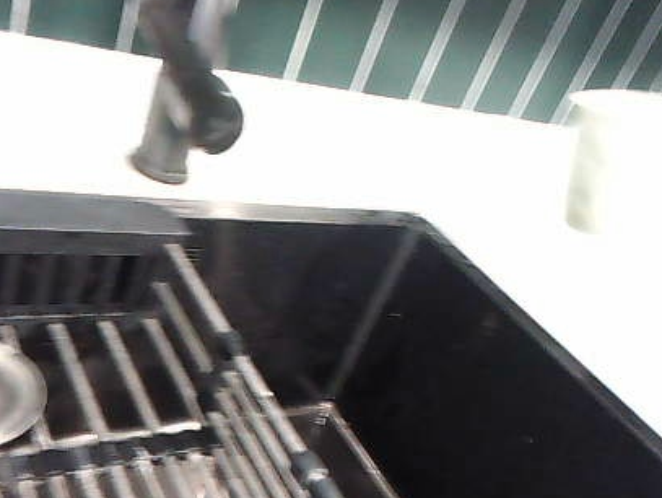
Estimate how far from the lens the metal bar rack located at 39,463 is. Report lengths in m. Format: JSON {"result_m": 0.369}
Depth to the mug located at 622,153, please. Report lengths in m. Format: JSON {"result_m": 0.560}
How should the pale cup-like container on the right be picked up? Grip its sides gently, keeping it upright
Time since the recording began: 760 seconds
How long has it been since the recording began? It has been 760 seconds since the recording began.
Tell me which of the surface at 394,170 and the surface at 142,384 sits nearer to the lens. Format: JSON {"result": "surface at 142,384"}
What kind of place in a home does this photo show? A kitchen sink area
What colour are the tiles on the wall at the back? Dark green
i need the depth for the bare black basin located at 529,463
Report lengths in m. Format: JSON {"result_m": 0.539}
